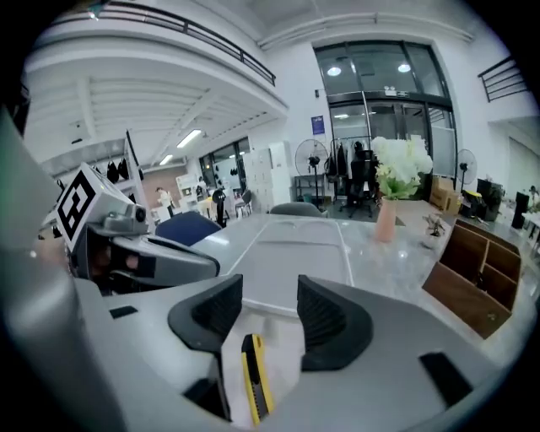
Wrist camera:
Where along the depth axis is point (164, 182), counting from the camera? Use a full sentence.
Answer:
In camera coordinates, point (164, 182) has a depth of 4.38 metres.
Which lies at a shorter distance from the camera: point (270, 289) or point (196, 120)? Use a full sentence.
Answer:
Of point (270, 289) and point (196, 120), the one in front from the camera's view is point (270, 289).
What is the depth value of point (210, 174)? Use a full sentence.
Answer:
The estimated depth of point (210, 174) from the camera is 4.66 metres.
distance from point (302, 106) to point (270, 289)? Use a full sentence.
Answer:
A straight line from point (302, 106) to point (270, 289) would be 3.86 metres long.
Depth of point (358, 134) from the viewer? Use a full sentence.
Answer:
From the lens, point (358, 134) is about 2.44 metres away.
How far away from the viewer does point (332, 202) sit? Use a full sentence.
Answer:
Seen from the camera, point (332, 202) lies at a depth of 3.08 metres.
How far is point (302, 106) from me, looking through this camera? Use a full sentence.
Answer:
Along the camera's viewing axis, point (302, 106) is 2.63 metres out.
I need the actual distance from point (164, 182) to point (358, 134), not the on-screen one. Use a full sentence.
Answer:
Measured point to point, point (164, 182) and point (358, 134) are 6.85 metres apart.
